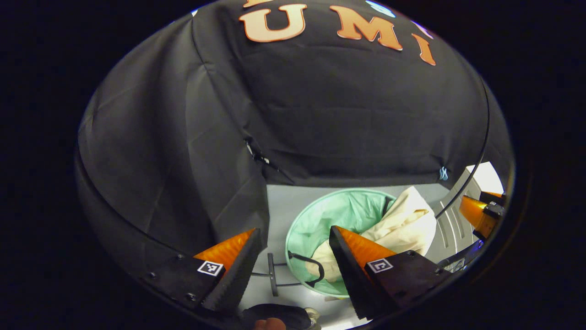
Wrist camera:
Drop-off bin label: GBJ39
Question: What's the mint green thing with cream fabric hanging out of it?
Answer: It looks like a fabric laundry basket or hamper.

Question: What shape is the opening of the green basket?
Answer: Its opening is round.

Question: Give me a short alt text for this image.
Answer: Fisheye view from a gripper over a green basket holding cream cloth, with a black curtain and big letters behind it.

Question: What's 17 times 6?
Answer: It's 102.

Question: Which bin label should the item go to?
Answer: It should go to the bin labelled GBJ39.

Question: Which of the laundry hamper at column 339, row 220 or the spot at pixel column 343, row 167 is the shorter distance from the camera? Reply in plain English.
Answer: The laundry hamper at column 339, row 220 is nearer.

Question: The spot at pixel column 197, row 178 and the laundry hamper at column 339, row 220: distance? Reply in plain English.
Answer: Somewhere around 60.4cm.

